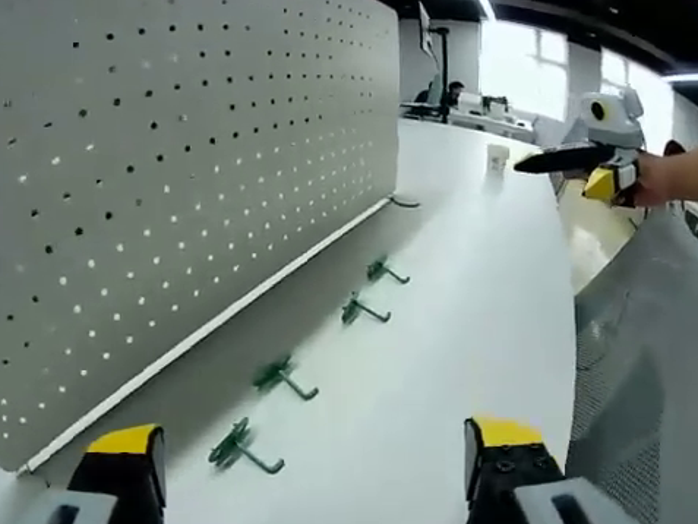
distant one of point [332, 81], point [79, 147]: point [332, 81]
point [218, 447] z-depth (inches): 6.7
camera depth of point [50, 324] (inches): 5.4
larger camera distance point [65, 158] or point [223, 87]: point [223, 87]
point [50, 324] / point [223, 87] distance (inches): 9.2
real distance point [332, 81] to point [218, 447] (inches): 15.6
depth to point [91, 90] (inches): 4.9
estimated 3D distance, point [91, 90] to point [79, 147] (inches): 1.6
